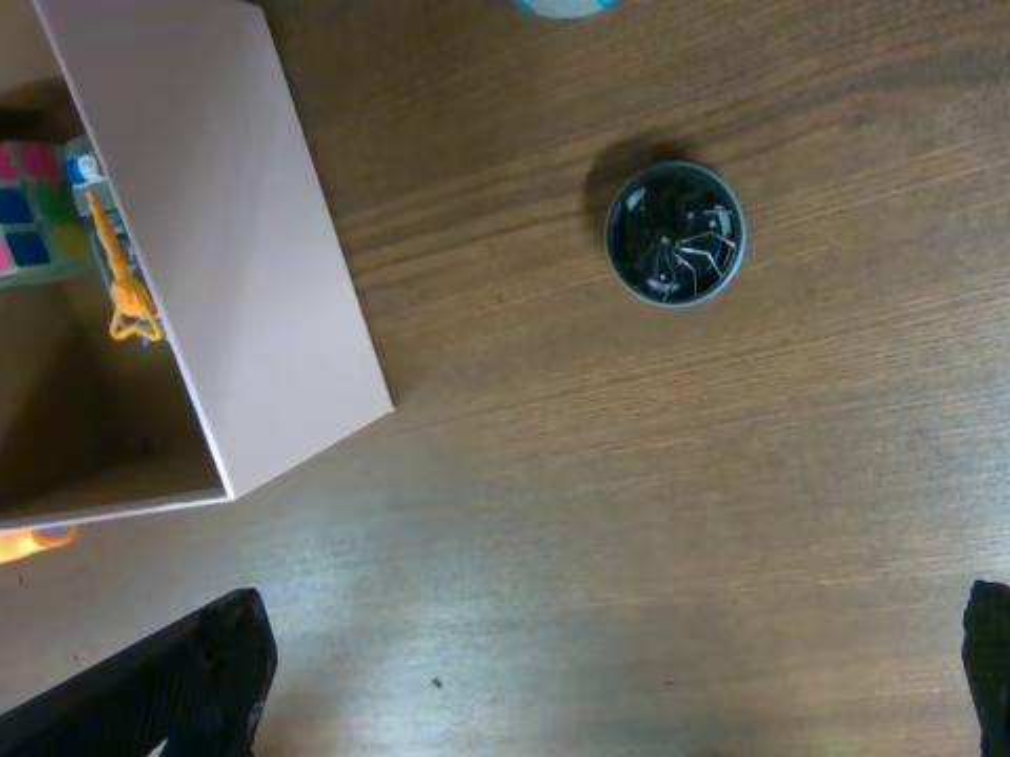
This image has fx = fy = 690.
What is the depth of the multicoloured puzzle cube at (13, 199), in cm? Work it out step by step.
Real span ≈ 6.5 cm
Endpoints: (13, 144), (13, 284)
Span in the image = 284 − 144 = 140 px
Distance from the camera = focal length × real span ÷ span in the image = 690 × 6.5 ÷ 140 = 32.0 cm
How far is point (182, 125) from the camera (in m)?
0.253
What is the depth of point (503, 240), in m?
0.297
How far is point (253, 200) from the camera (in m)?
0.281
